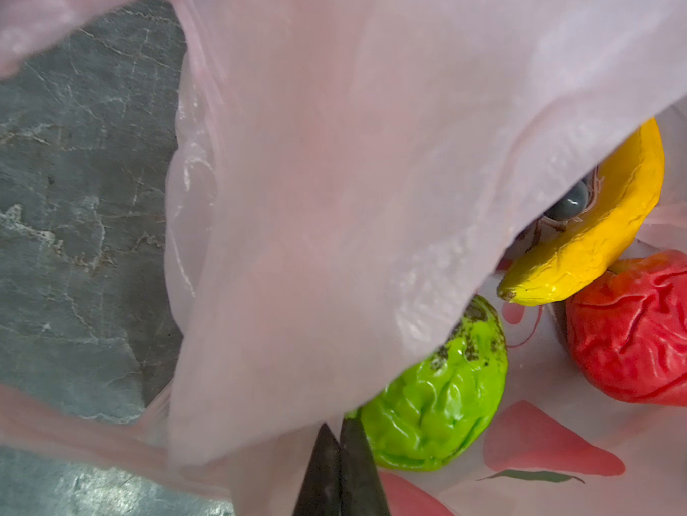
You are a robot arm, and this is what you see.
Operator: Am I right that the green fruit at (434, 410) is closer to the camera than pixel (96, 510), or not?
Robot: yes
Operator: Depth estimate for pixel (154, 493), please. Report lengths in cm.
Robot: 13.1 centimetres
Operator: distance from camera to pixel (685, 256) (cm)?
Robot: 16.6 centimetres
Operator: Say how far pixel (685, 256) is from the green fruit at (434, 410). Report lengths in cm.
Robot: 16.1 centimetres
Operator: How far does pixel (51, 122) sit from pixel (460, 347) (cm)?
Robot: 17.1 centimetres
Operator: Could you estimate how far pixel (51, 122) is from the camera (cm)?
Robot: 13.3 centimetres
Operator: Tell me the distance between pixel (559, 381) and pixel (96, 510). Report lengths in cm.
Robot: 22.7 centimetres
